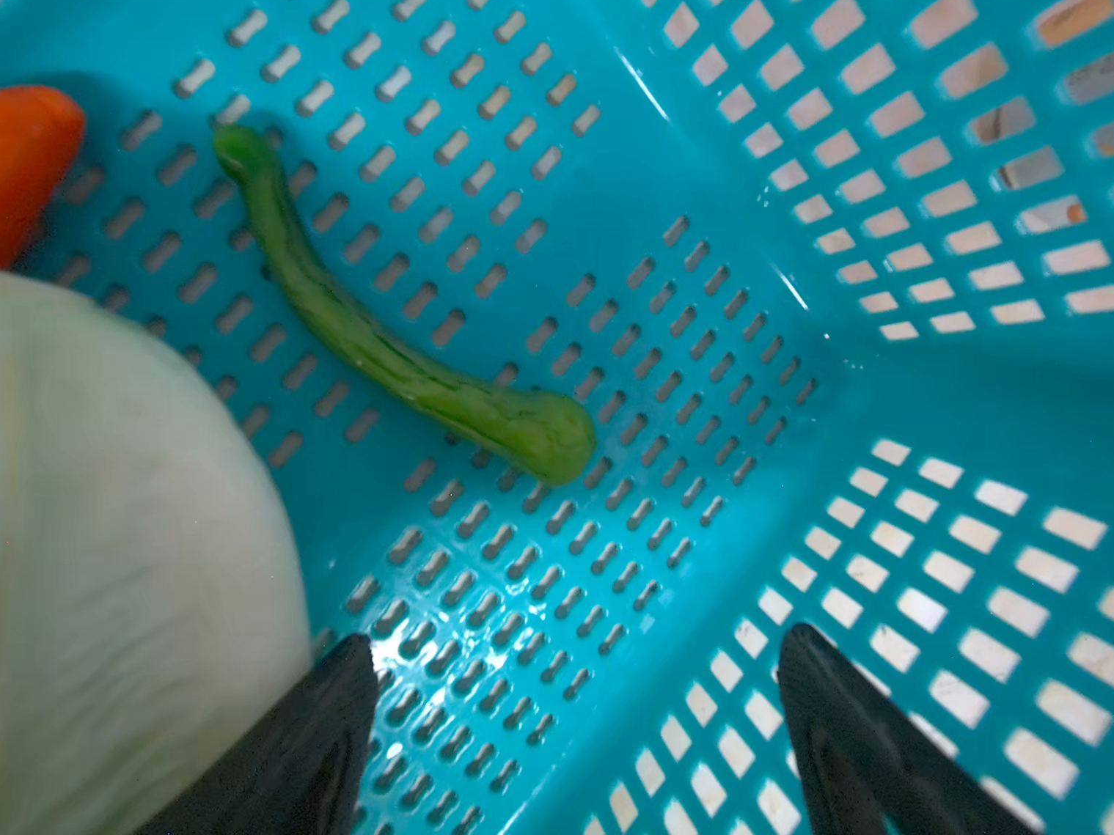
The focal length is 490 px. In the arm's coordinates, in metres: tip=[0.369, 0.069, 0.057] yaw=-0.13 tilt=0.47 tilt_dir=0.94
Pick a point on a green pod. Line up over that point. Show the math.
Green pod: at (396, 359)
Where the gripper would land: (534, 561)
Offset right in the picture ≈ -0.033 m
Offset up in the picture ≈ 0.052 m
Picture right, in the arm's axes = (cos(yaw), sin(yaw)) = (cos(-0.13), sin(-0.13)) = (0.992, -0.130)
Picture up, in the arm's axes = (-sin(yaw), cos(yaw)) = (0.130, 0.992)
Move = offset right × picture right + offset up × picture up = -0.033 × (0.992, -0.130) + 0.052 × (0.130, 0.992) = (-0.026, 0.056) m
New position = tip + move = (0.369, 0.069) + (-0.026, 0.056) = (0.343, 0.125) m
Distance to move = √((-0.026)² + 0.056²) = 0.062 m
Lined up already (within 0.02 m)? 0.062 ≥ 0.02, so no
